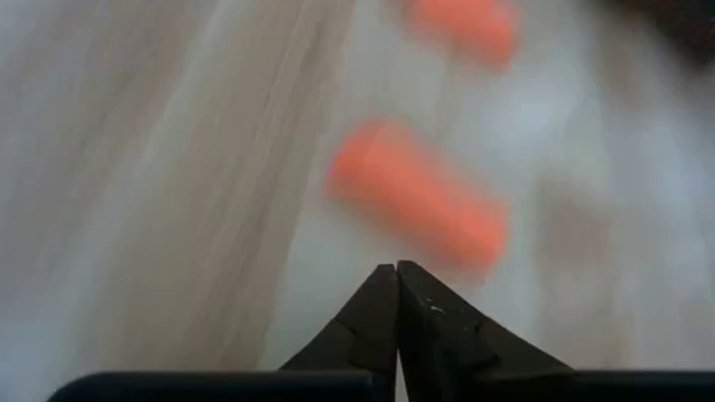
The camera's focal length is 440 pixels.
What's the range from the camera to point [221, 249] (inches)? 4.3 inches.
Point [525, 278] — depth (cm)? 15.2 centimetres.
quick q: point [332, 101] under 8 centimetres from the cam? Nope.
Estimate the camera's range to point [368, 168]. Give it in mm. 142 millimetres.
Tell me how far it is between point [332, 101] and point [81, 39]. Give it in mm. 74 millimetres.
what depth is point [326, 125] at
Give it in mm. 142 millimetres.
